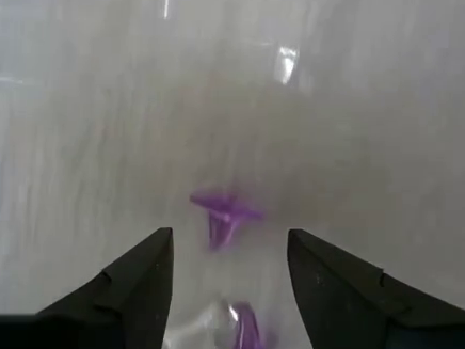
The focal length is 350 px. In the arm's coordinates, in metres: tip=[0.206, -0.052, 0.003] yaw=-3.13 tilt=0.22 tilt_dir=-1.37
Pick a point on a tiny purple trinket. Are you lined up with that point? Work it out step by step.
Tiny purple trinket: pixel (229, 212)
Spot straight below the gripper: (231, 236)
Error right in the image ≈ -0.001 m
Error up in the image ≈ 0.008 m
Image right, in the arm's axes = (cos(yaw), sin(yaw)) = (cos(-3.13), sin(-3.13)) = (-1.000, -0.012)
Image up, in the arm's axes = (-sin(yaw), cos(yaw)) = (0.012, -1.000)
Move = error right × image right + error up × image up = -0.001 × (-1.000, -0.012) + 0.008 × (0.012, -1.000) = (0.001, -0.008) m
Goal = tip + move = (0.206, -0.052) + (0.001, -0.008) = (0.207, -0.060) m
Length of the move = √(0.001² + (-0.008)²) = 0.008 m
Lined up (within 0.02 m)? 0.008 < 0.02, so yes
